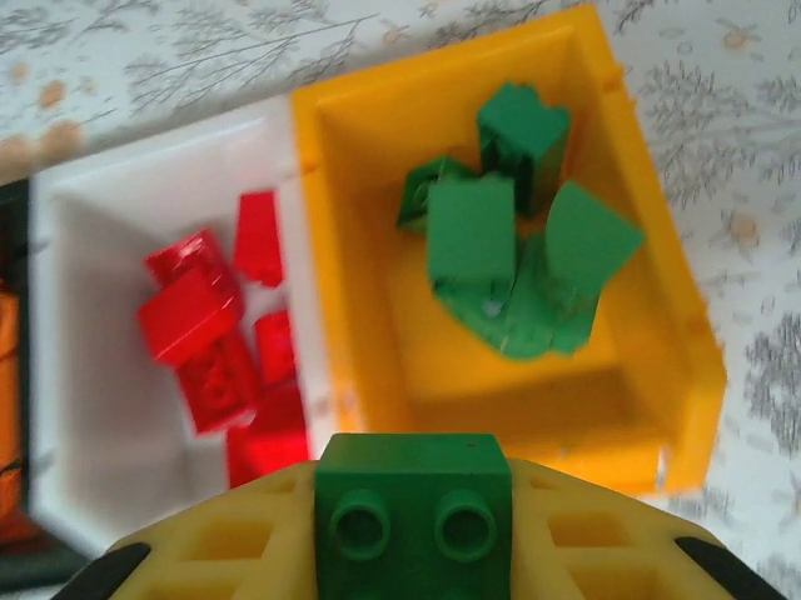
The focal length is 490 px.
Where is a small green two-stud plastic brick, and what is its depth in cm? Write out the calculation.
Position in the image: (412, 506)
Opposite edges: (316, 516), (512, 516)
Apparent size = 512 - 316 = 196 px
Actual size ≈ 3.1 cm
Distance from the camera = focal length * actual size / apparent size = 490 * 3.1 / 196 = 7.8 cm
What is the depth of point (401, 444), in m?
0.088
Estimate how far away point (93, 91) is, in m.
0.319
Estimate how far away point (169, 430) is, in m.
0.245
